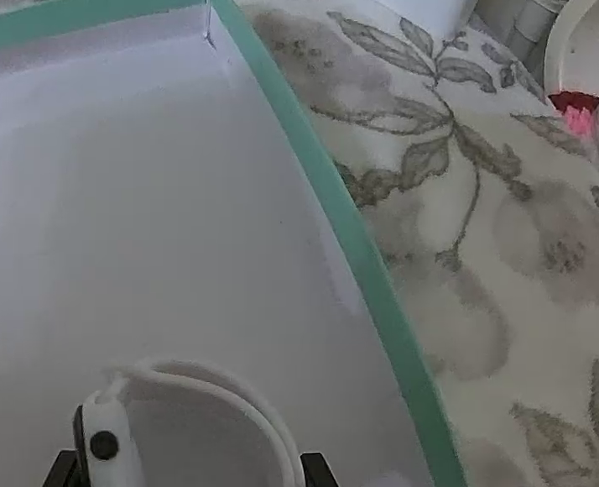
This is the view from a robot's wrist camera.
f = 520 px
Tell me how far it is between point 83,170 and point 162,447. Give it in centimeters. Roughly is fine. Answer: 9
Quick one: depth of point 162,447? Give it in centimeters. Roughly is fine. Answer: 12
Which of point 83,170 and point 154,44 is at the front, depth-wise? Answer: point 83,170
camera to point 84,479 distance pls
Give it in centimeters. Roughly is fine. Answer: 8
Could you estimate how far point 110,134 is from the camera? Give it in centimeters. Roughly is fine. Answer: 17
